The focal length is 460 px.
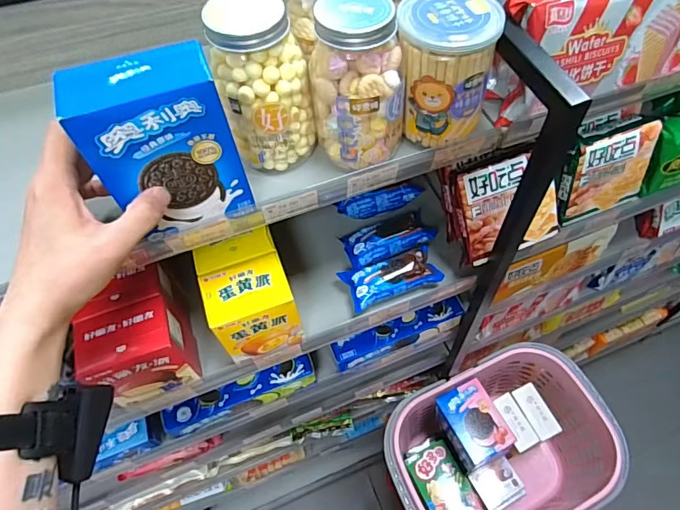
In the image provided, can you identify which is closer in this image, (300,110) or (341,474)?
(300,110)

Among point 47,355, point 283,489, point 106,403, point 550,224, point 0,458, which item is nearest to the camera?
point 0,458

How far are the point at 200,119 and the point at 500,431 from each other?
0.779 m

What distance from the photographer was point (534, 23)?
0.392 metres

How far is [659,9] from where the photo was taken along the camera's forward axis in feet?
1.365

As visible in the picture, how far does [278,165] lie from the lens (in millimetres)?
440

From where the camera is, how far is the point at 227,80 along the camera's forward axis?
1.228 ft

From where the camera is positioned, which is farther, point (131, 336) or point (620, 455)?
point (620, 455)

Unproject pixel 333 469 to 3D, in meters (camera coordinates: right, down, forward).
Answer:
(-0.016, 0.647, 1.379)

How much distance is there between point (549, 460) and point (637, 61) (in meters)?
0.888

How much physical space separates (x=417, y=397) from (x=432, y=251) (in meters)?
0.380

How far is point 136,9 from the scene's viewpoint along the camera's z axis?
1.705ft

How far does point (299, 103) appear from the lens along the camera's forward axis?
40.0cm

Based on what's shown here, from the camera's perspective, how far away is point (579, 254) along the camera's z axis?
2.358ft

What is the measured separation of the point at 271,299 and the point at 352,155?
6.74 inches

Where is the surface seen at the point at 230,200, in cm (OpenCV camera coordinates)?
(-9.2, -4.6, 40.2)

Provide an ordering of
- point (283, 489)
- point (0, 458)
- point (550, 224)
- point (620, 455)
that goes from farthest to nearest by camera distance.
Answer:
point (283, 489), point (620, 455), point (550, 224), point (0, 458)

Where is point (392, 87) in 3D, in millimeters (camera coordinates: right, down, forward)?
(44, -137, 377)

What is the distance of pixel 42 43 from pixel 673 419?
6.844ft

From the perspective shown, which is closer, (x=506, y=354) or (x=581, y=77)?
(x=581, y=77)

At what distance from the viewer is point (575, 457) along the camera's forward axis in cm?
88.6

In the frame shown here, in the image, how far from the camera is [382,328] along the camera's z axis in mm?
698

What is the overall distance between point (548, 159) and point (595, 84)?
0.136 m
